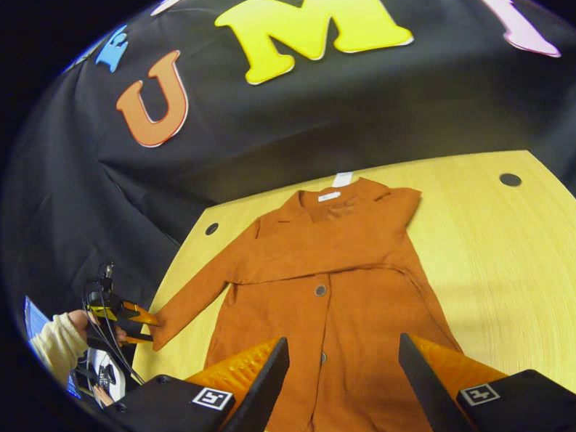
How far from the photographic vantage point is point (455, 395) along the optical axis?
0.046 meters

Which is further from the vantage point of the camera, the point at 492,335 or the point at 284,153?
the point at 284,153

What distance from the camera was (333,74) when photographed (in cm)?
38.8

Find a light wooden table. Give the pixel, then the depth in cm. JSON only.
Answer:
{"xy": [531, 276], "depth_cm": 18.8}

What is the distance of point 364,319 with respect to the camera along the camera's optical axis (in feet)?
0.930

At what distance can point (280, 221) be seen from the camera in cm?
59.6

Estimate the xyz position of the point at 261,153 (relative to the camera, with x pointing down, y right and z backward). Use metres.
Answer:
(-0.191, -0.079, -0.617)

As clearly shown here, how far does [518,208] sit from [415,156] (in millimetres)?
310

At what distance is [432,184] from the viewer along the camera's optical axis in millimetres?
456

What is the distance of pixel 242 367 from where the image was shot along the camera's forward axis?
97mm

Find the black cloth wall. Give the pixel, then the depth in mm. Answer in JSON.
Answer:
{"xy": [327, 117], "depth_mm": 485}

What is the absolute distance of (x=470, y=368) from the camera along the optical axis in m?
0.061

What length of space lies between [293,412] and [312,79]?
2.121 ft

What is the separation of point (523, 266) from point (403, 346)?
0.970 ft

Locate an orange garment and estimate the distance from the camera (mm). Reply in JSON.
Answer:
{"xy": [342, 314], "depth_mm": 307}

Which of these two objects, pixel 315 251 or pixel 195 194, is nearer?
pixel 315 251

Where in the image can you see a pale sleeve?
[55, 337]

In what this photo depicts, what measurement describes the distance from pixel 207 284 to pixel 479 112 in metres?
0.796

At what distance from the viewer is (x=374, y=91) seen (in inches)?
15.80

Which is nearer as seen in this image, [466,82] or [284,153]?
[466,82]

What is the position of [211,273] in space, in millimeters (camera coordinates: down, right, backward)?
(155, -200, -553)
